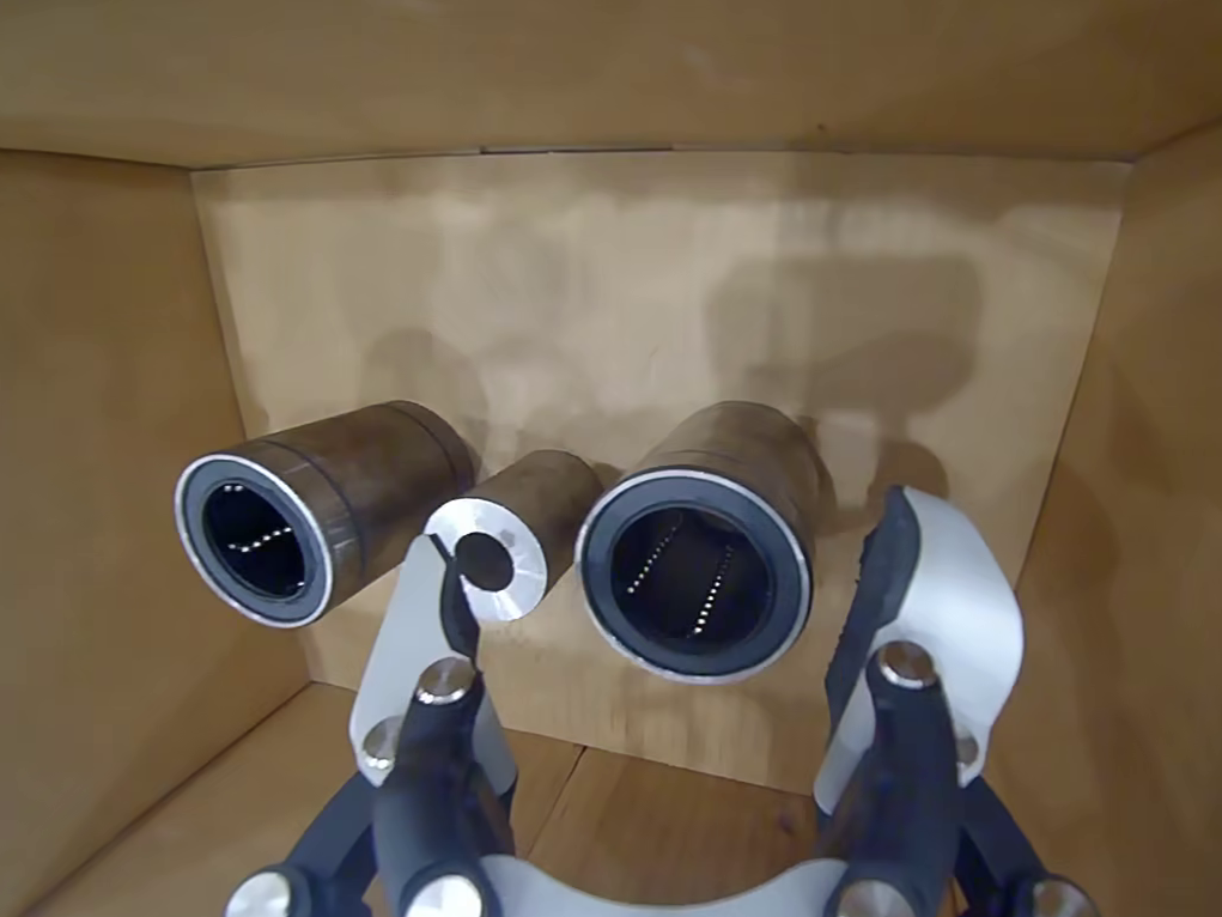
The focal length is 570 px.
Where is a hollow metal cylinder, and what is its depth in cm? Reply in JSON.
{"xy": [272, 558], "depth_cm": 16.5}
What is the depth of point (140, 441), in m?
0.184
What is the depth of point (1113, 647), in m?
0.112
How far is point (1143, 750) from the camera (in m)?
0.096
